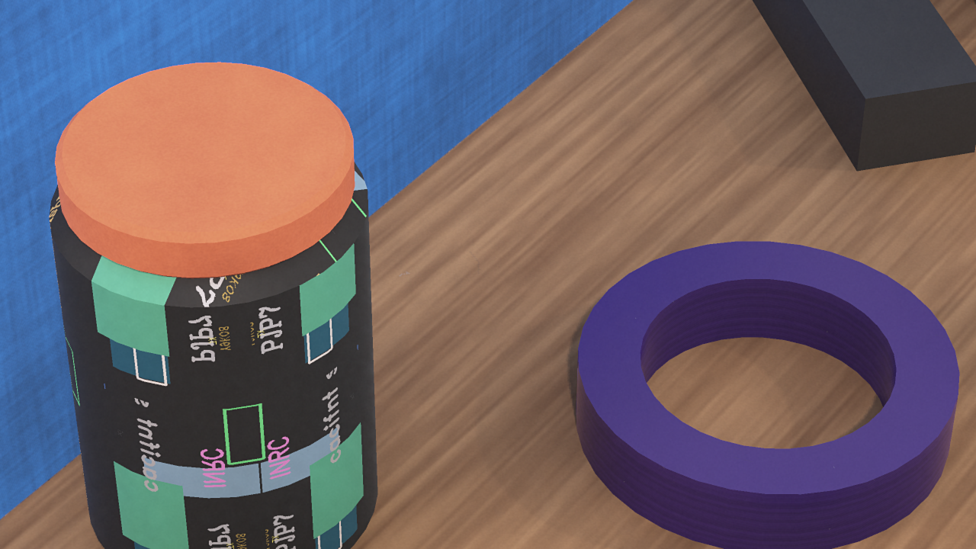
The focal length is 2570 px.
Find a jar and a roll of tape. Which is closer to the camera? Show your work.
Jar: at (218, 312), depth ≈ 64.8 cm
Roll of tape: at (756, 480), depth ≈ 72.5 cm
Depths: 64.8 < 72.5
Closer to the camera: jar
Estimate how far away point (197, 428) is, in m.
0.673
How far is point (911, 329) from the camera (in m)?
0.775
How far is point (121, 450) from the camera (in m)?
0.689
